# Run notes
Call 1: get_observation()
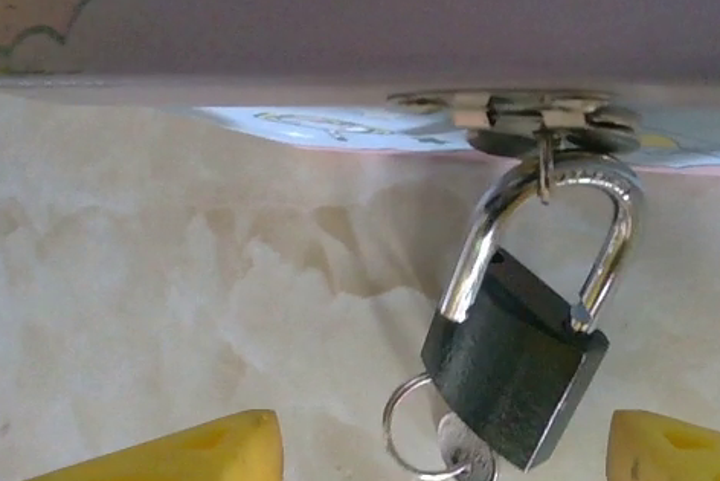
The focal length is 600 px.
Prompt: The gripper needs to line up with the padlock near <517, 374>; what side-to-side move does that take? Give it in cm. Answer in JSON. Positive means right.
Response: {"right_cm": 1.2}

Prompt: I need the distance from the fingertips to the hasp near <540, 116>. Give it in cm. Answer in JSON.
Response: {"result_cm": 5.5}

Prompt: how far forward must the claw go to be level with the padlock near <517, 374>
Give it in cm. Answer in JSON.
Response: {"result_cm": 1.1}

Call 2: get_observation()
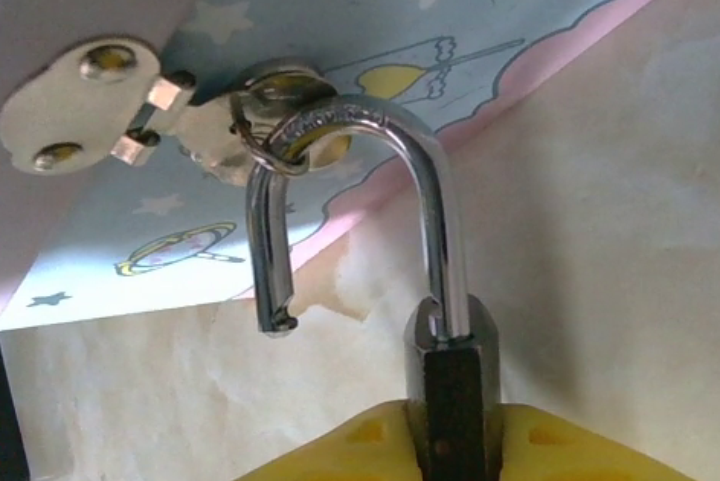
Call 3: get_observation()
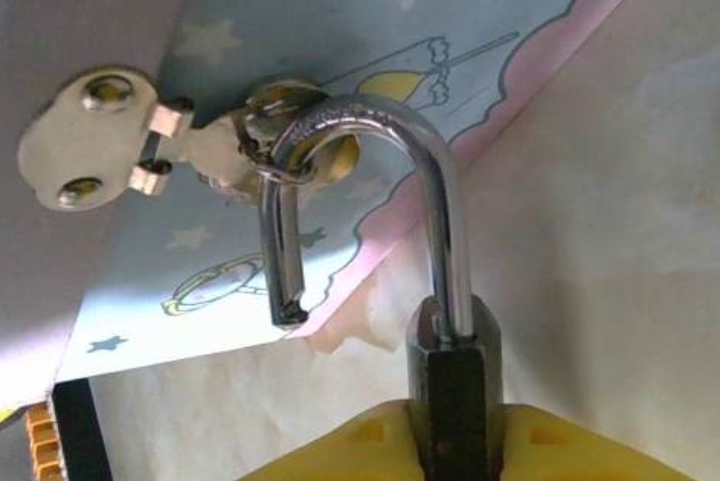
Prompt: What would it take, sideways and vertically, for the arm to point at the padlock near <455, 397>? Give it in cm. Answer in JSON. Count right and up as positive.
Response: {"right_cm": 0.1, "up_cm": 2.0}

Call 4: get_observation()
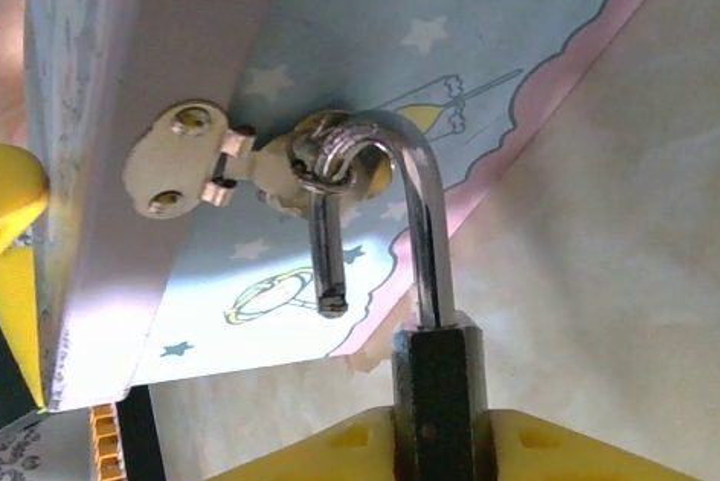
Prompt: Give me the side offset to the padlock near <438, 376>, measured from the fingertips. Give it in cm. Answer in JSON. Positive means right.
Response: {"right_cm": -0.1}

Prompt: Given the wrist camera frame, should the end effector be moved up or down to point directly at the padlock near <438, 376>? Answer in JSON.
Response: {"result": "up"}

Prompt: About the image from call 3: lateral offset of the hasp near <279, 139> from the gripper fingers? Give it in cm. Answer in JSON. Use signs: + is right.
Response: {"right_cm": -2.1}

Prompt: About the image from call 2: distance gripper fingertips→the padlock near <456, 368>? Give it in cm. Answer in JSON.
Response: {"result_cm": 2.5}

